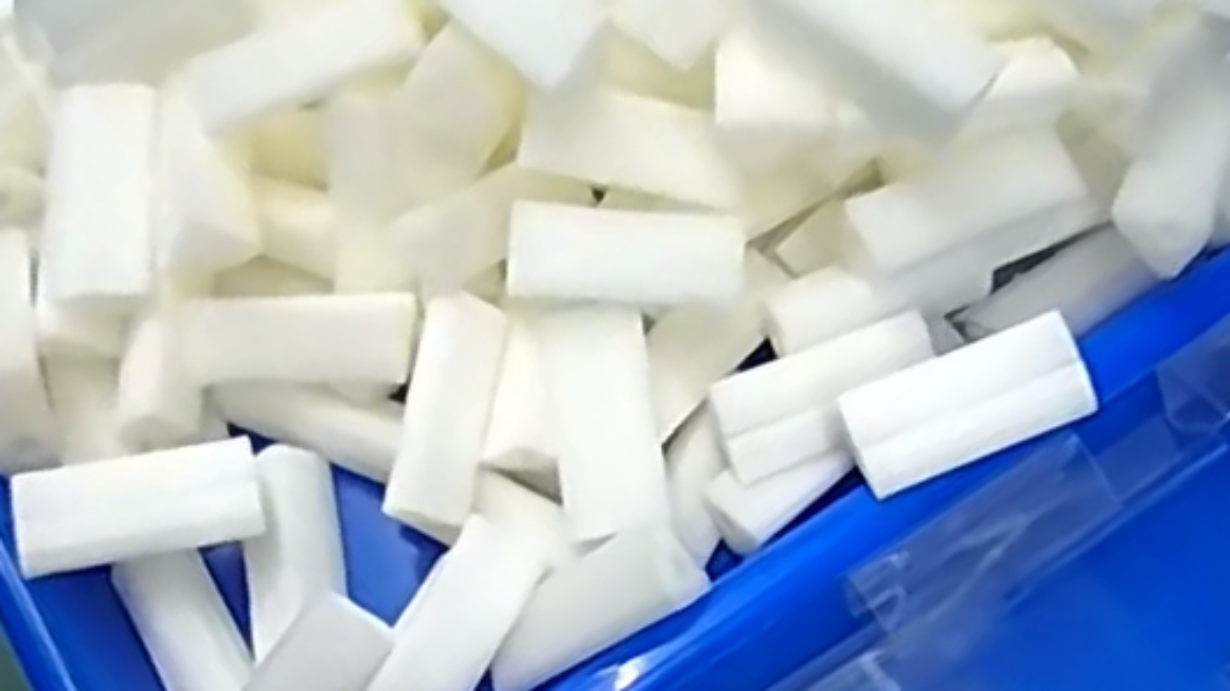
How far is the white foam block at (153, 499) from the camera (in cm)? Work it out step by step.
Opposite edges: (14, 530), (259, 487)
Actual span ~ 4.9 cm
Apparent span = sqrt((259 - 14)**2 + (530 - 487)**2) = 249 px
Focal length ~ 1370 px
Depth = focal length * actual span / apparent span = 1370 * 4.9 / 249 = 27.0 cm
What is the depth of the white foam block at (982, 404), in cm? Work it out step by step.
Opposite edges: (852, 453), (1083, 362)
Actual span ~ 4.8 cm
Apparent span = sqrt((1083 - 852)**2 + (453 - 362)**2) = 248 px
Depth = focal length * actual span / apparent span = 1370 * 4.8 / 248 = 26.5 cm
